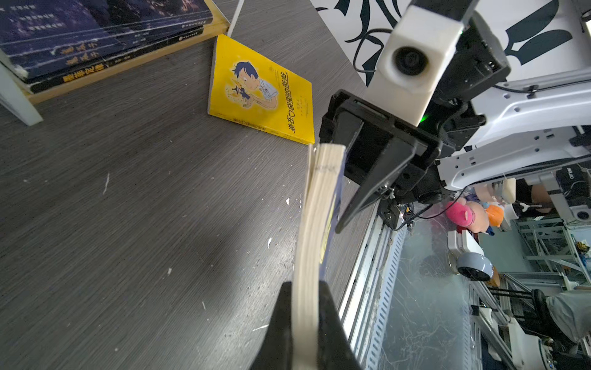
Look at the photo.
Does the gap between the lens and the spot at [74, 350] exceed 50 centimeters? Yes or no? no
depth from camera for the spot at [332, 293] around 37.6 centimeters
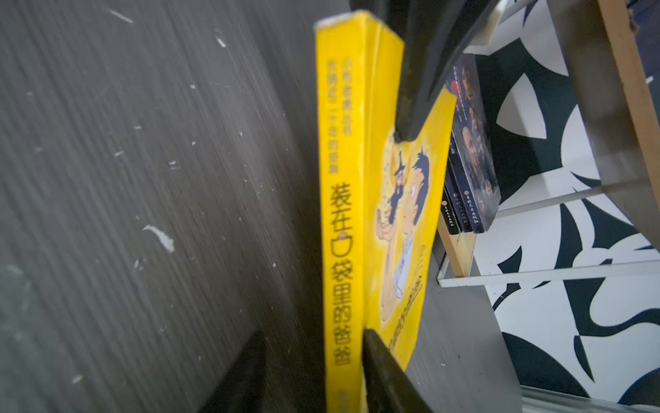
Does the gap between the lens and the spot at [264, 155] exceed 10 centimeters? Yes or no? yes
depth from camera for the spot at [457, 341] around 33.1 centimeters
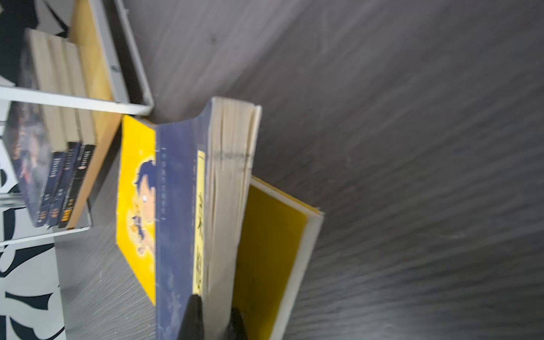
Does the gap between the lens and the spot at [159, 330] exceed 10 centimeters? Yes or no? yes
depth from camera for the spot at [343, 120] around 11.8 centimeters
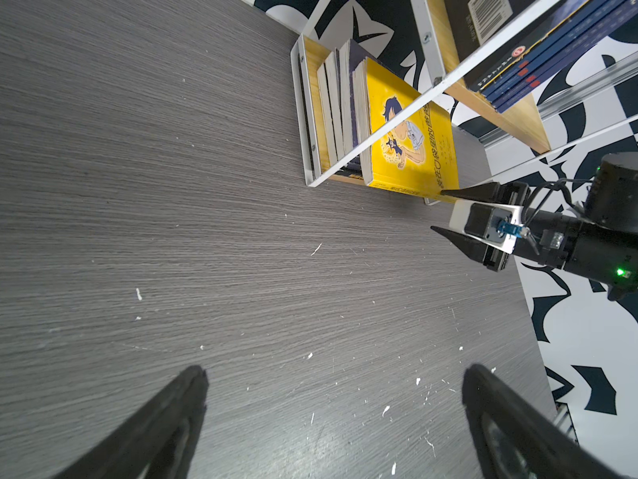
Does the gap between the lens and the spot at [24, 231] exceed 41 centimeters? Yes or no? no
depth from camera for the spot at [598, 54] around 58.4 centimeters
